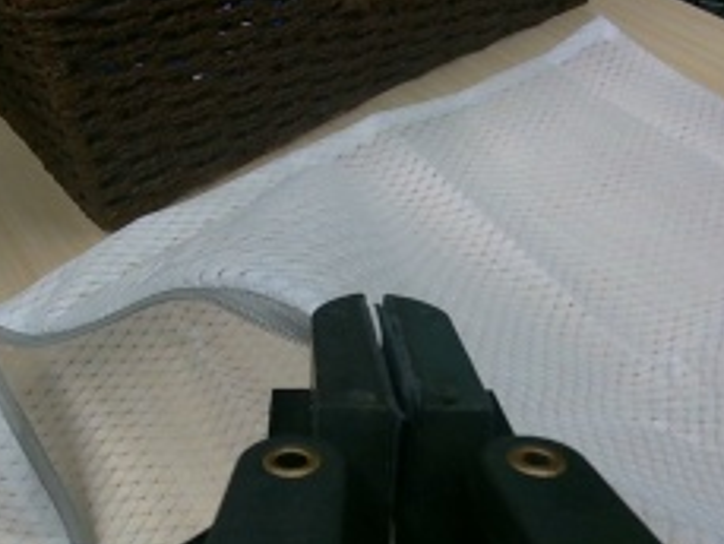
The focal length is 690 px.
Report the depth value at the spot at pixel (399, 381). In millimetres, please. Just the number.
89
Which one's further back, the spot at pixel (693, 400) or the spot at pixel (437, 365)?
spot at pixel (693, 400)
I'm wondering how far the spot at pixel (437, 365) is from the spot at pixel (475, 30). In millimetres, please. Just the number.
383
